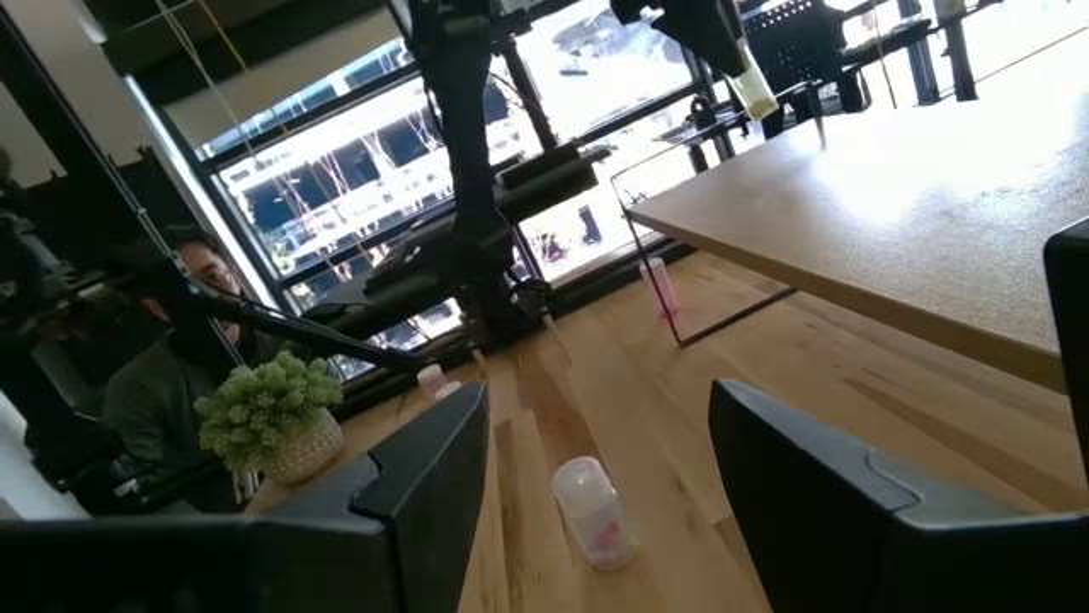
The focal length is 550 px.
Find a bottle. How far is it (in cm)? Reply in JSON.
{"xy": [584, 492], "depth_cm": 31.6}
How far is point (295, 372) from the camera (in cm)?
62.1
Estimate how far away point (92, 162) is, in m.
0.62
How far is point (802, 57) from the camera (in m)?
2.34
